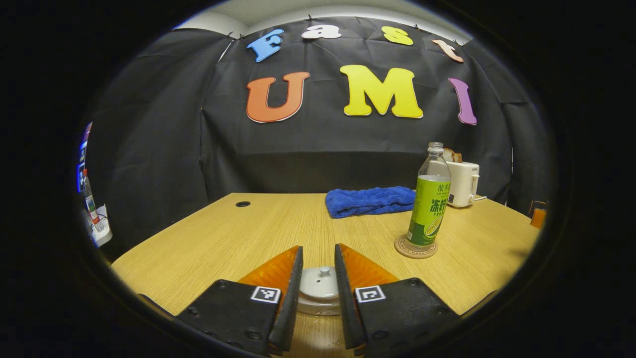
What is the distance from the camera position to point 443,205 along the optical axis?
0.571ft

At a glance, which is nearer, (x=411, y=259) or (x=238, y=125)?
(x=411, y=259)

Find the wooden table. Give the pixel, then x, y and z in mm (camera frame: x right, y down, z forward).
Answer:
[238, 233], at (-171, 131, 292)

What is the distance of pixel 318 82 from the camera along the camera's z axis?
1.704 feet

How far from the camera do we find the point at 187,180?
0.51 metres

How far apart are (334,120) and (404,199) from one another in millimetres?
384

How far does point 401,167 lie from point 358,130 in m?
0.22

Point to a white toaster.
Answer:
(462,183)

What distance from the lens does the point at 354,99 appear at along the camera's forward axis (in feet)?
1.65

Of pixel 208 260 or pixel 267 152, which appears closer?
pixel 208 260

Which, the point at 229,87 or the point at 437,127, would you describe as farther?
the point at 229,87

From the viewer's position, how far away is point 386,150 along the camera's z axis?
512 mm

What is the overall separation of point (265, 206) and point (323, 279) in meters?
0.41

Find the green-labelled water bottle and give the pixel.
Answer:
(429,204)

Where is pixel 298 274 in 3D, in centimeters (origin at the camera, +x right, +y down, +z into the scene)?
(-1.4, 7.7, 9.5)

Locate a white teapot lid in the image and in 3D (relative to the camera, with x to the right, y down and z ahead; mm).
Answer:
[321,288], at (2, 85, 85)

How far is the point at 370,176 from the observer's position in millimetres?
546

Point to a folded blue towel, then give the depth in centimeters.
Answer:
(370, 201), 39.5 centimeters

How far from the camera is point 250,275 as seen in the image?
8.1cm

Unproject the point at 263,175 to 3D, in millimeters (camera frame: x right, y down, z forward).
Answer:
(-217, -22, 597)

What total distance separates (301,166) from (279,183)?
11.7cm

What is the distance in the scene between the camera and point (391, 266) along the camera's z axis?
18.8 cm

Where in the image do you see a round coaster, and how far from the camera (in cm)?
(416, 247), 20.3 cm
